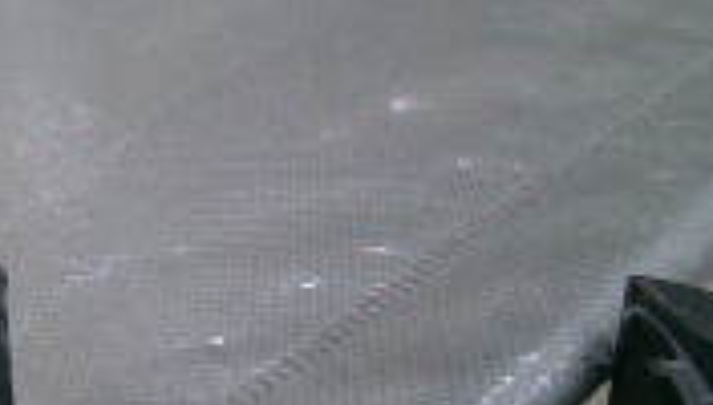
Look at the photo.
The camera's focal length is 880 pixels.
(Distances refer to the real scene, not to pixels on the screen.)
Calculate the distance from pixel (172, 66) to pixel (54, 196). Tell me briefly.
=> I'd say 0.055 m.
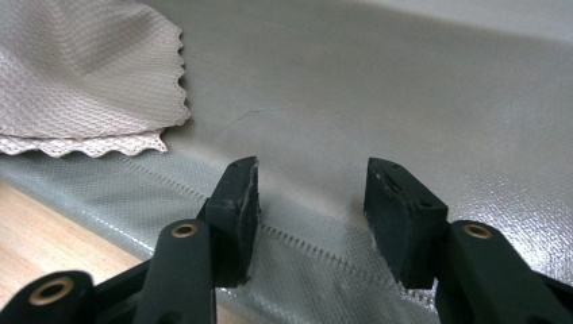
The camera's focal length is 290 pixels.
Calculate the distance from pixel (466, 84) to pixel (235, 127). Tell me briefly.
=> I'd say 0.119 m.
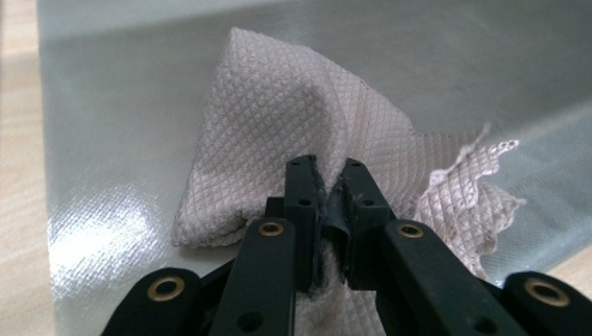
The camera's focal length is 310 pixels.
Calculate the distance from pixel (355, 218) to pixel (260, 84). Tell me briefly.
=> I'd say 0.063 m.
